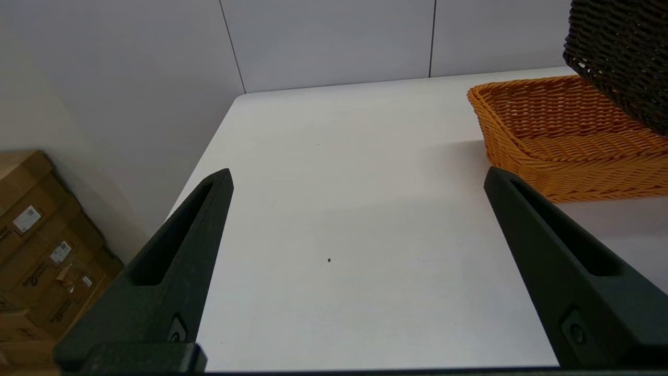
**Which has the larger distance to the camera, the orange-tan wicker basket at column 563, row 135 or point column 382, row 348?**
the orange-tan wicker basket at column 563, row 135

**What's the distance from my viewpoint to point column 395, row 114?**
approx. 60.0 centimetres

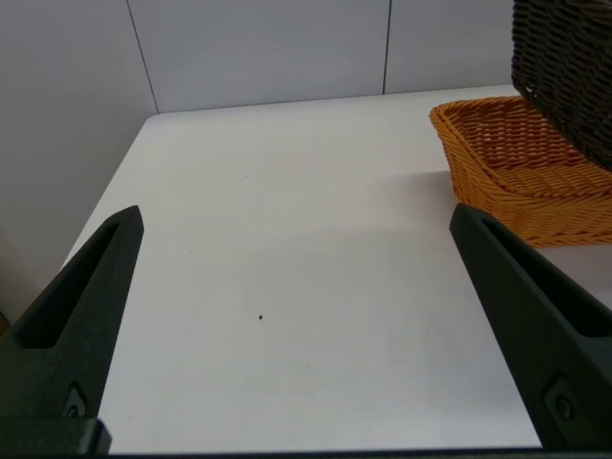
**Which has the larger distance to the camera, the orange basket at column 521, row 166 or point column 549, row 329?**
the orange basket at column 521, row 166

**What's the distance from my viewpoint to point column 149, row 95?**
approx. 68.5 centimetres

